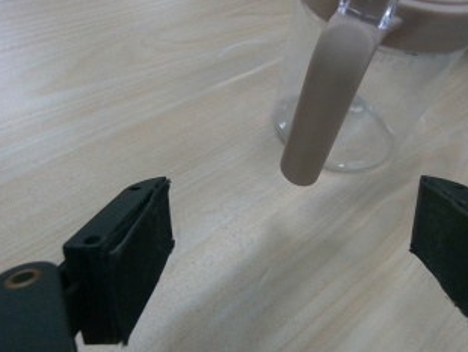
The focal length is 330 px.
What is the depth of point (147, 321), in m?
0.123
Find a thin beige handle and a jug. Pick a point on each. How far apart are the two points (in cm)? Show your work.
Thin beige handle: at (351, 38), depth: about 10.1 cm
Jug: at (343, 103), depth: about 11.2 cm
Gap across the image: about 1.8 cm
Depth gap = 11.2 - 10.1 = 1.1 cm
Straight-line distance = sqrt(gap across the image^2 + depth gap^2) = sqrt(1.8^2 + 1.1^2) = 2.1 cm
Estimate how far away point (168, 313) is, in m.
0.125
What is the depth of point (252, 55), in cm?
24.2
